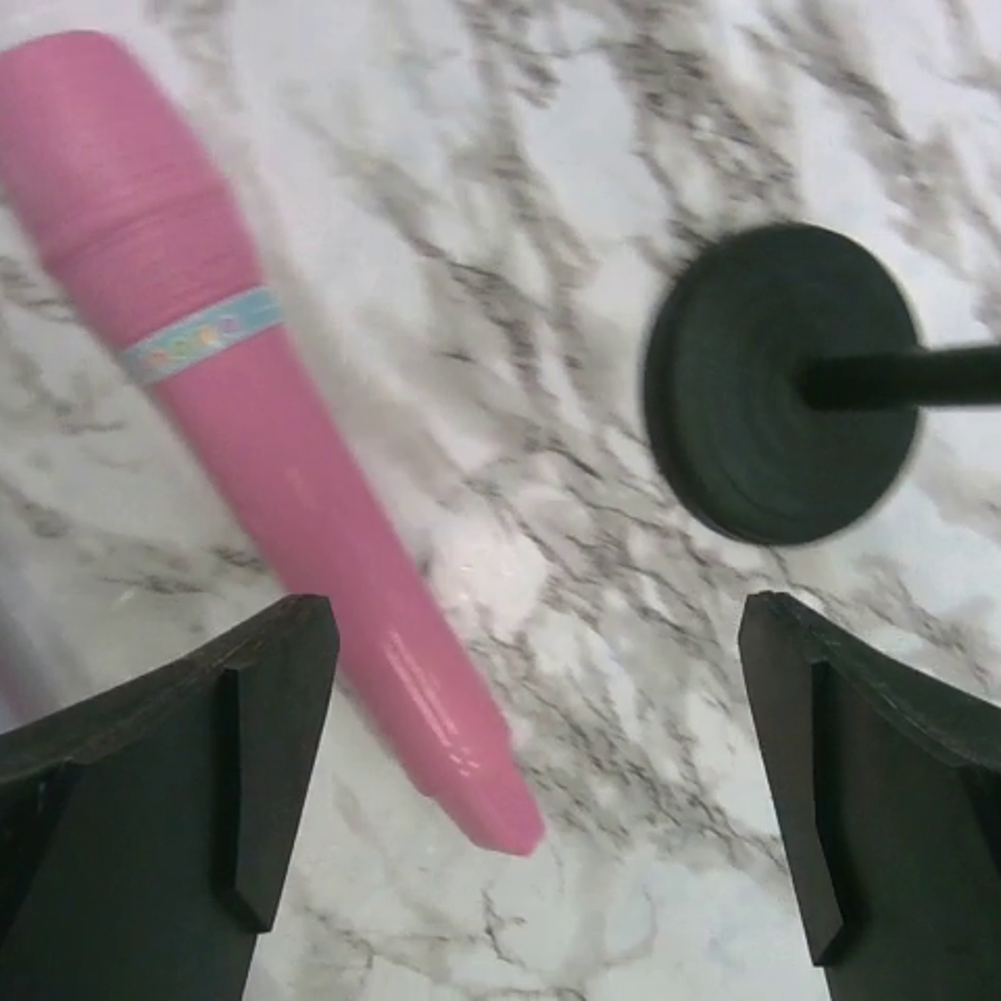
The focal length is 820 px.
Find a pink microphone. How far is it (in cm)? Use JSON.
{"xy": [121, 203], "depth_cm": 16.9}
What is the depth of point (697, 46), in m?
0.262
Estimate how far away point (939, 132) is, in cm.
30.3
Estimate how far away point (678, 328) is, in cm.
25.6
